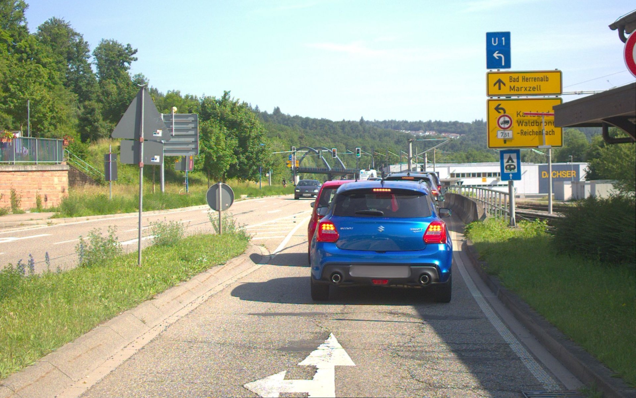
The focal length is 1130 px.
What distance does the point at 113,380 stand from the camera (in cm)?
828

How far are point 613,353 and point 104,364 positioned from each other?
3957mm

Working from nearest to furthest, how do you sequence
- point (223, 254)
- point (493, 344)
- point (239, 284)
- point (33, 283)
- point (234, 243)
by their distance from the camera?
point (493, 344), point (33, 283), point (239, 284), point (223, 254), point (234, 243)

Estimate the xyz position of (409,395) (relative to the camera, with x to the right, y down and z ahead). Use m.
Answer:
(0.65, 1.39, 7.92)

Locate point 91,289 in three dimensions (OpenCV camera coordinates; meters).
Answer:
(-2.39, 1.00, 12.10)

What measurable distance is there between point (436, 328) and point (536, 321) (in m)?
1.09

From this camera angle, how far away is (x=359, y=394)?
7867mm

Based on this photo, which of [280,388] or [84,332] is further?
[84,332]

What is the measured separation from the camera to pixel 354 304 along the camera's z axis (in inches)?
521

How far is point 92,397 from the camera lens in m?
7.61

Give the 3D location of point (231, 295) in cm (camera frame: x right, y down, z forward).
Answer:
(-105, 124, 1417)

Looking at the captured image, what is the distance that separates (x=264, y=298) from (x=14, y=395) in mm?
6711

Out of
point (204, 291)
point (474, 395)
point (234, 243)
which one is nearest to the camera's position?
point (474, 395)

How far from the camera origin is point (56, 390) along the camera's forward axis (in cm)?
769

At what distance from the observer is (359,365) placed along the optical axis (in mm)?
8941

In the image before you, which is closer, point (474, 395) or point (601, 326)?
point (474, 395)

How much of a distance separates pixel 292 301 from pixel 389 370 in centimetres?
479

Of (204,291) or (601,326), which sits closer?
(601,326)

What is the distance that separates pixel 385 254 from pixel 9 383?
6748 millimetres

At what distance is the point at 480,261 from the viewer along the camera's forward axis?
19777mm

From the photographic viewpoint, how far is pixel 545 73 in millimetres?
27080

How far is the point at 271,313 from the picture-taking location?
12.5 m

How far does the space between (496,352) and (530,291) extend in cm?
373
